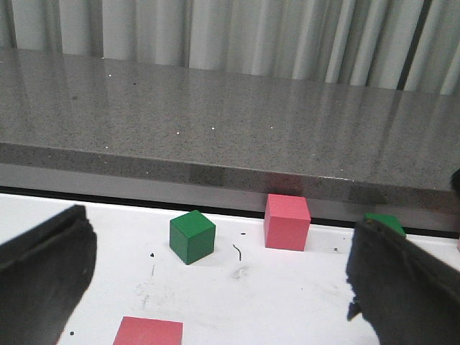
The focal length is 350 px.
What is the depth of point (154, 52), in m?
1.123
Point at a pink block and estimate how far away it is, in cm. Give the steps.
Position in the image: (286, 223)
Edges: (284, 249), (289, 196)
Apparent size = √((289 - 284)² + (249 - 196)²) = 53 px
Real size ≈ 8.1 cm
Depth = focal length · real size / apparent size = 350 · 8.1 / 53 = 53.5 cm
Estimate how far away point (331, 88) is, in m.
1.053
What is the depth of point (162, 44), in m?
1.100
